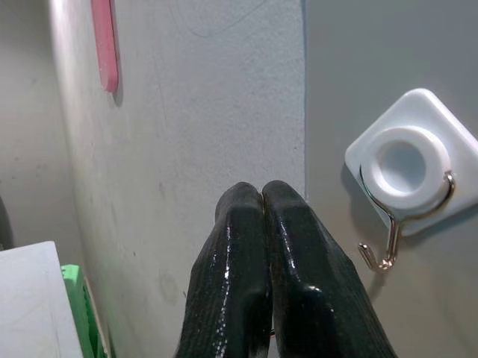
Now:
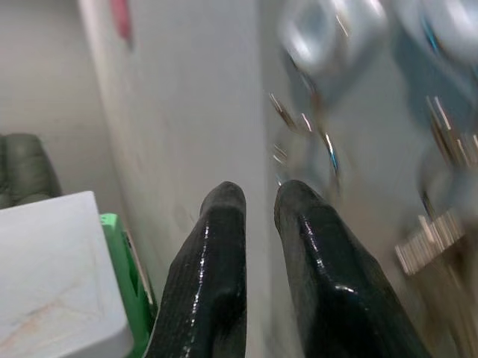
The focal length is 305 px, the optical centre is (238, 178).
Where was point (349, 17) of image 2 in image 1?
[457, 171]
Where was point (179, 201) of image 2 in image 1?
[166, 269]
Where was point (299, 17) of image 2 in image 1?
[379, 148]
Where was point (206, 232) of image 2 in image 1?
on the gripper
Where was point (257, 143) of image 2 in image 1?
hidden
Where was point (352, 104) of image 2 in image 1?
[445, 251]
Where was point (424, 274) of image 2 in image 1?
out of view
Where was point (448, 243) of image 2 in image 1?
out of view
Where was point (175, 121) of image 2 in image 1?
[171, 188]
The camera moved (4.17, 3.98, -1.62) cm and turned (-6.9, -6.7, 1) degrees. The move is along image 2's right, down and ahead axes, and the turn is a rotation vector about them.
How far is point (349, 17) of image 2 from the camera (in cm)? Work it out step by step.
Same point in image 1: (457, 171)
Lens distortion: small
With the camera's turn undone = (457, 171) rotated by (6.9, 6.7, -1) degrees = (519, 127)
Parallax in x = 519 - 349 = 170 px
Pixels from centre = 519 - 238 = 281 px
Depth = (focal length * move right - pixels from centre * move ahead) / parallax = (305 * 4.17 - 281 * (-1.62)) / 170 = (1271.85 - (-455.22)) / 170 = 1727.07 / 170 = 10.2 cm
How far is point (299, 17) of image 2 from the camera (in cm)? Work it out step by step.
Same point in image 1: (379, 148)
Lens distortion: small
With the camera's turn undone = (379, 148) rotated by (6.9, 6.7, -1) degrees = (428, 104)
Parallax in x = 428 - 299 = 129 px
Pixels from centre = 428 - 238 = 190 px
Depth = (focal length * move right - pixels from centre * move ahead) / parallax = (305 * 4.17 - 190 * (-1.62)) / 129 = (1271.85 - (-307.8)) / 129 = 1579.65 / 129 = 12.2 cm
